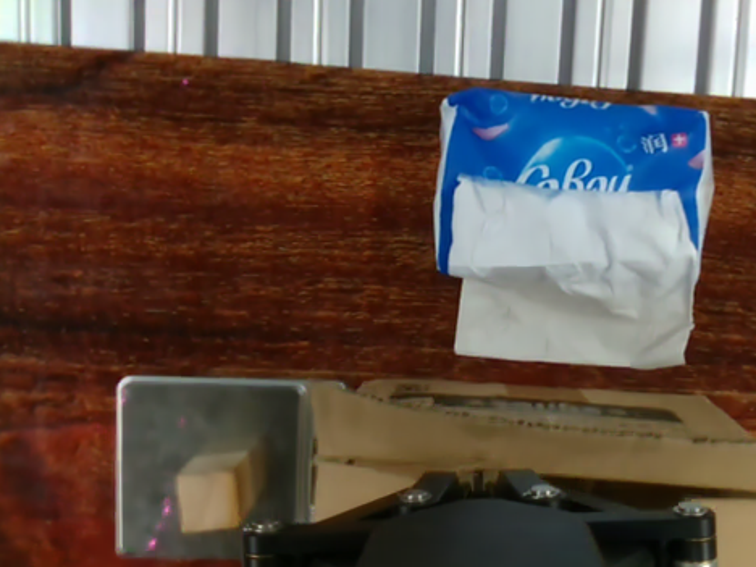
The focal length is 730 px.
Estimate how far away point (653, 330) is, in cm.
42.7
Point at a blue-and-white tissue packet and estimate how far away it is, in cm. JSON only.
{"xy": [577, 186], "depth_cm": 37.9}
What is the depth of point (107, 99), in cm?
41.2
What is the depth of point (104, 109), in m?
0.413
